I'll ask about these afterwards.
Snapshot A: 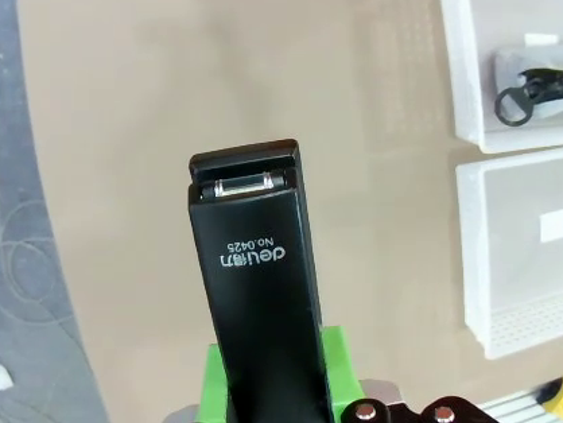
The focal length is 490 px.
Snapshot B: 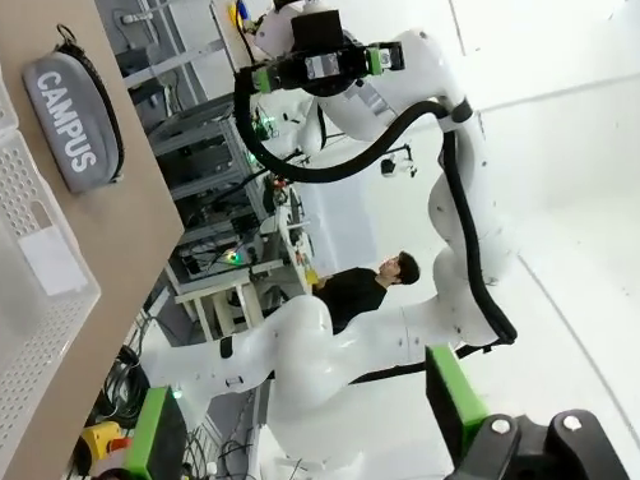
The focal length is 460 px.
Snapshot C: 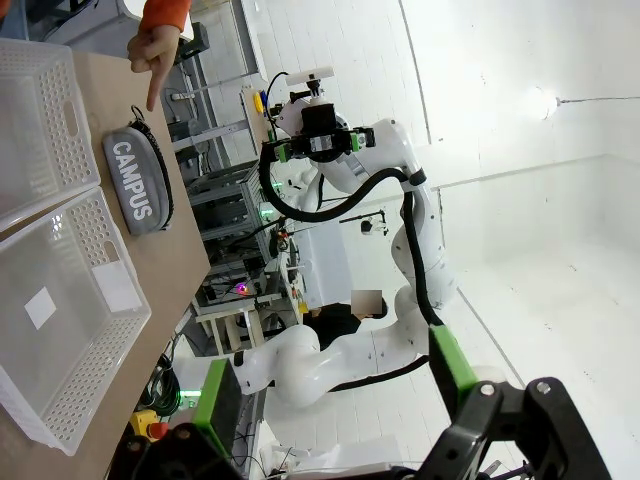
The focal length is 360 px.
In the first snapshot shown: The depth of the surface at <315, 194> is 20in.
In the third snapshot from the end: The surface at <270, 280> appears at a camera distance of 5in.
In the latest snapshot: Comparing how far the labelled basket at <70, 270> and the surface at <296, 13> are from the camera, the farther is the surface at <296, 13>.
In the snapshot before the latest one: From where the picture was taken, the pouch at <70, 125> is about 22in away.
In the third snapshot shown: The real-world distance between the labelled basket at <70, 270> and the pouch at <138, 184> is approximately 9in.
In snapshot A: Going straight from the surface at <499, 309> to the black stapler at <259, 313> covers 21in.
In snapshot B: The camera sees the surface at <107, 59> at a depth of 31in.
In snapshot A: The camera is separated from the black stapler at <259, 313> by 5in.
